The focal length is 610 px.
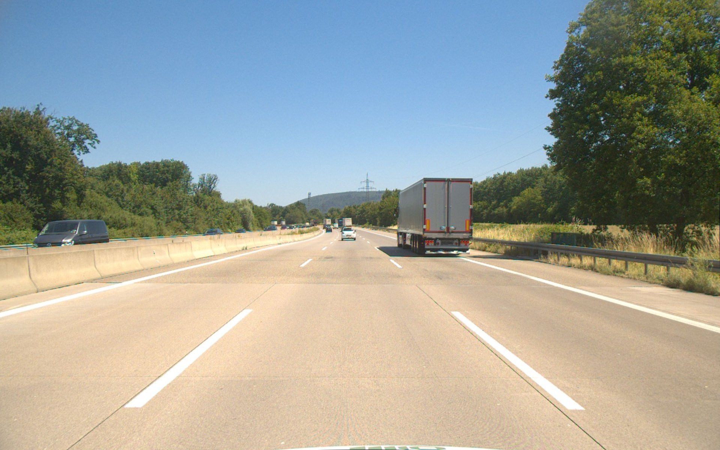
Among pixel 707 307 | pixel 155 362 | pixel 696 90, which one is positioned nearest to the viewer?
pixel 155 362

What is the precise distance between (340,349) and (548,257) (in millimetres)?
22072

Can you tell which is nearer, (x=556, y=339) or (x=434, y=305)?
(x=556, y=339)

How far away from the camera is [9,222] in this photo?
214ft

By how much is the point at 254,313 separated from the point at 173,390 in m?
4.96

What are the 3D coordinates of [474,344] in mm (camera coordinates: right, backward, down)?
(1427, -7960, 1543)

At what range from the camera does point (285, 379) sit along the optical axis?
6.15 metres

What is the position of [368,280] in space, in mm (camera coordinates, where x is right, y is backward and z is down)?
(75, -17326, 1607)

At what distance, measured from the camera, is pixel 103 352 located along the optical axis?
7307 mm

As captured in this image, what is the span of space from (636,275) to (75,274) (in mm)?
16244

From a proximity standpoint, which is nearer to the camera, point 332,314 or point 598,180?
point 332,314

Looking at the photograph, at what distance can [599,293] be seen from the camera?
46.8 feet

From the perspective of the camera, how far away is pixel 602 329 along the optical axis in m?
9.17

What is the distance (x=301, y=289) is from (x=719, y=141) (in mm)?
20558

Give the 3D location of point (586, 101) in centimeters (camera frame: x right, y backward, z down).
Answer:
(1073, -2942, -558)

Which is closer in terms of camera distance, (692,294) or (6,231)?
(692,294)

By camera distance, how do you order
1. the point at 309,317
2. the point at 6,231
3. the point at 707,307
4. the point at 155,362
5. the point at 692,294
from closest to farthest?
the point at 155,362
the point at 309,317
the point at 707,307
the point at 692,294
the point at 6,231

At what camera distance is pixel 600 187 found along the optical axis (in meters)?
33.5

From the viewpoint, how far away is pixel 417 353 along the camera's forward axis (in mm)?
7403

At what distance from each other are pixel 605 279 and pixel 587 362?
1195 cm

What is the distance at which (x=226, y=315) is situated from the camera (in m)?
10.4

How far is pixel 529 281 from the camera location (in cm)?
1760

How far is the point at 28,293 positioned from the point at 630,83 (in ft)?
94.5
